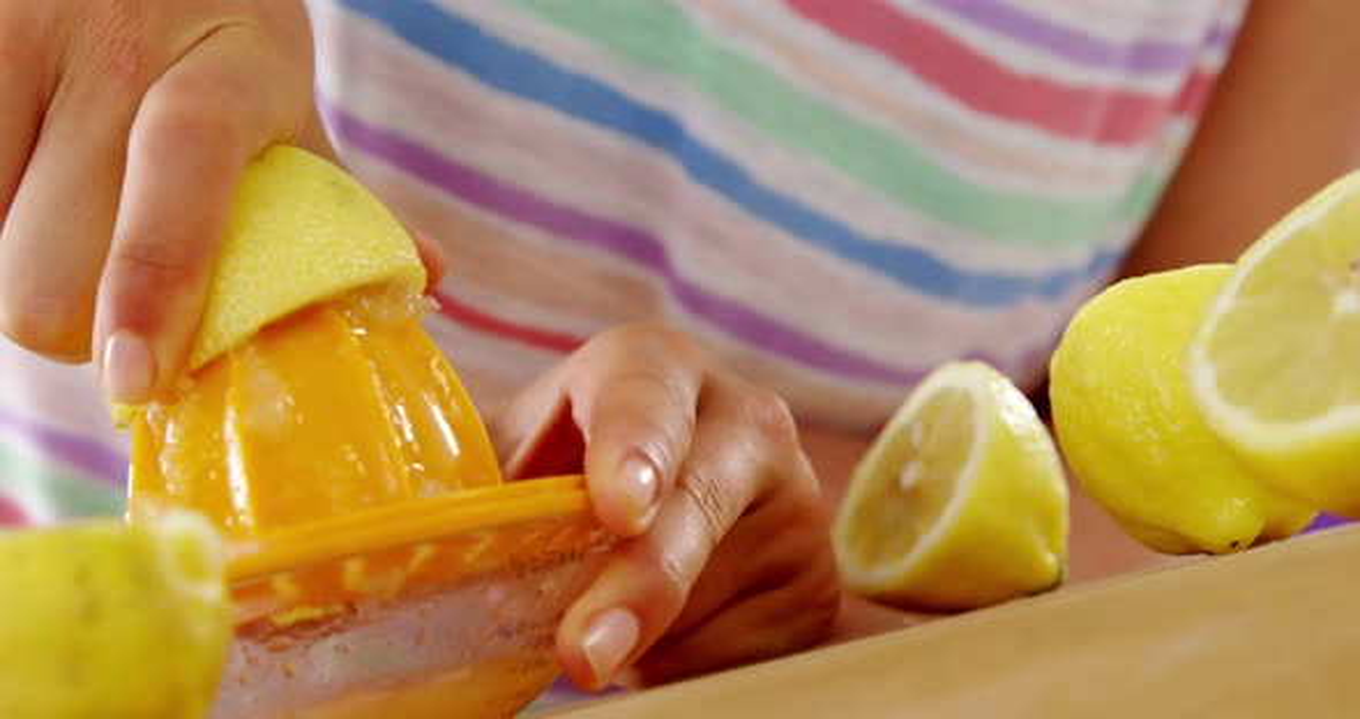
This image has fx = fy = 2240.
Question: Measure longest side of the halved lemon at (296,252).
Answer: That's around 6.3 centimeters.

